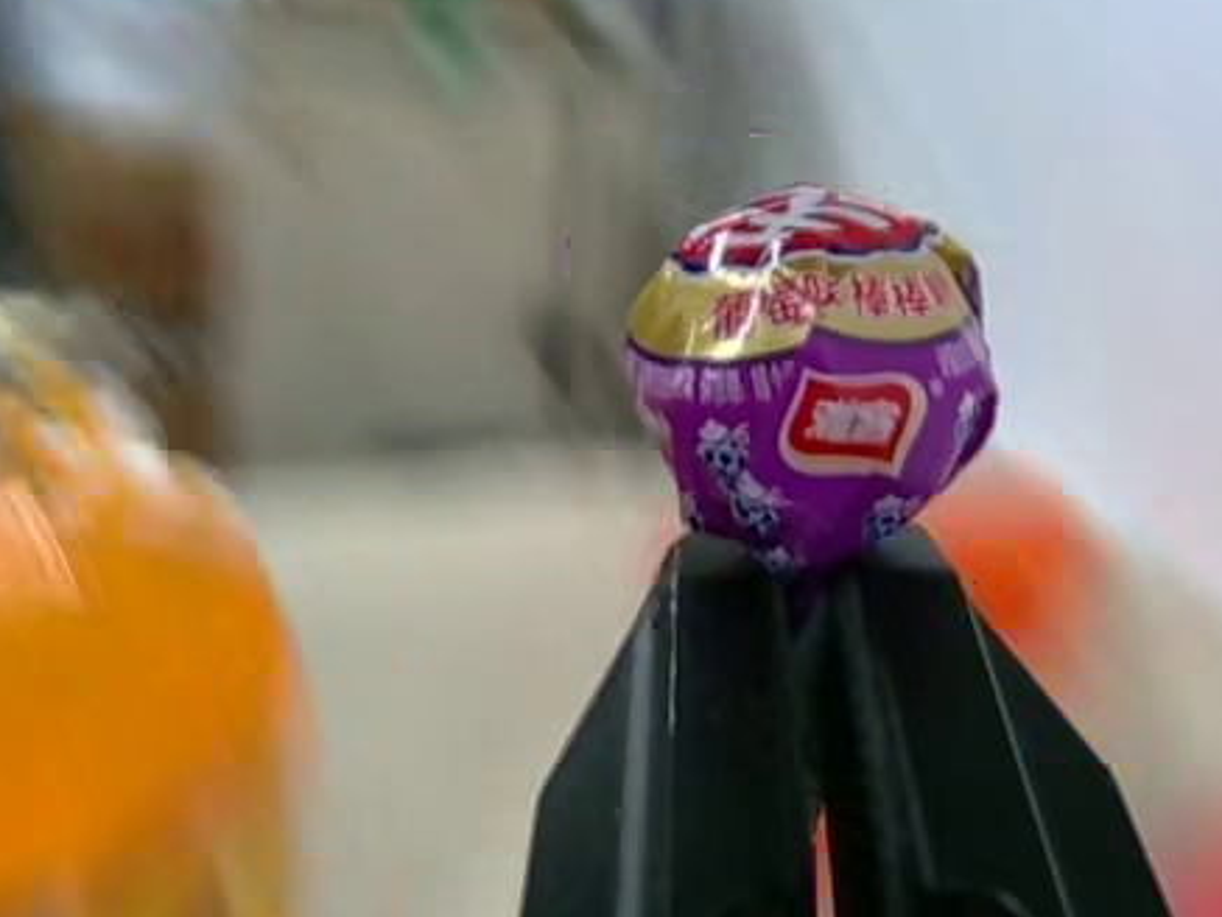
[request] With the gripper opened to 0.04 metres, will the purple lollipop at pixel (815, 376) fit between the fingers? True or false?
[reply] true
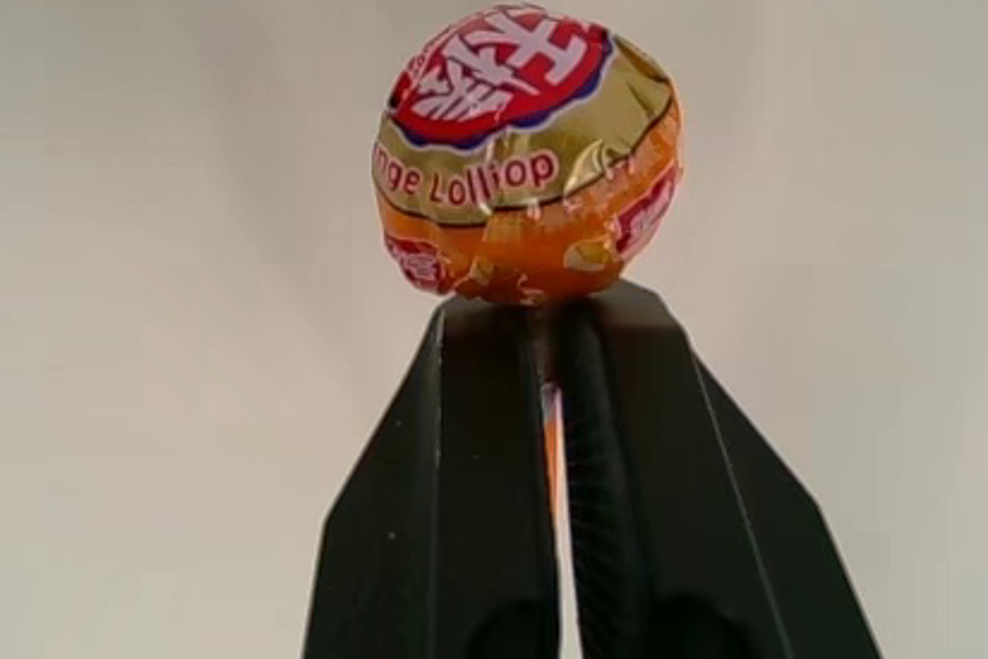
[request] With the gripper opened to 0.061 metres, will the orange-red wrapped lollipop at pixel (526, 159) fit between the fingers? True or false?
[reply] true
